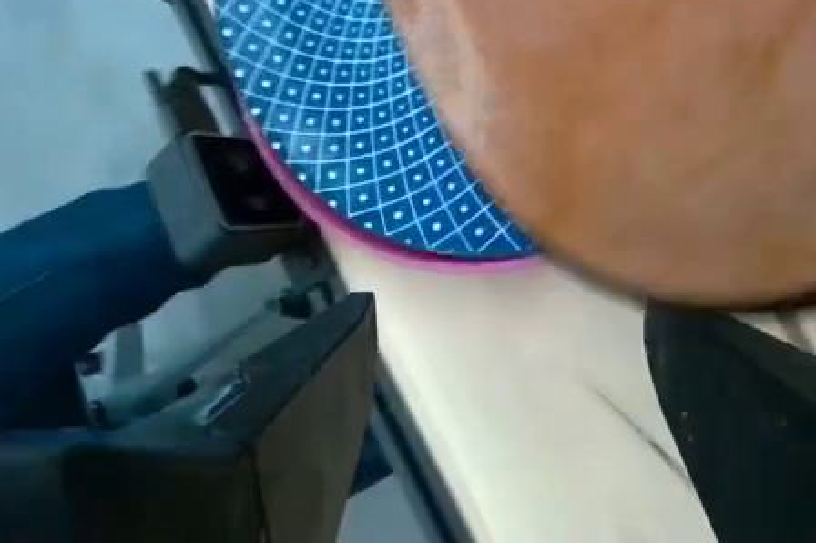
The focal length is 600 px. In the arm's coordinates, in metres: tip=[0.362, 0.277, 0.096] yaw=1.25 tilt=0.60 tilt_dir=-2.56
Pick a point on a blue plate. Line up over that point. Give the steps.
Blue plate: pixel (334, 97)
Spot straight below the gripper: (635, 267)
Gap right in the picture ≈ -0.104 m
Gap up in the picture ≈ 0.060 m
Picture right, in the arm's axes = (cos(yaw), sin(yaw)) = (cos(1.25), sin(1.25)) = (0.315, 0.949)
Picture up, in the arm's axes = (-sin(yaw), cos(yaw)) = (-0.949, 0.315)
Move = gap right · picture right + gap up · picture up = -0.104 · (0.315, 0.949) + 0.060 · (-0.949, 0.315) = (-0.090, -0.080) m
Goal = tip + move = (0.362, 0.277) + (-0.090, -0.080) = (0.272, 0.197) m
Length of the move = √((-0.090)² + (-0.080)²) = 0.120 m
Lined up to begin with (within 0.02 m)? 0.120 ≥ 0.02, so no
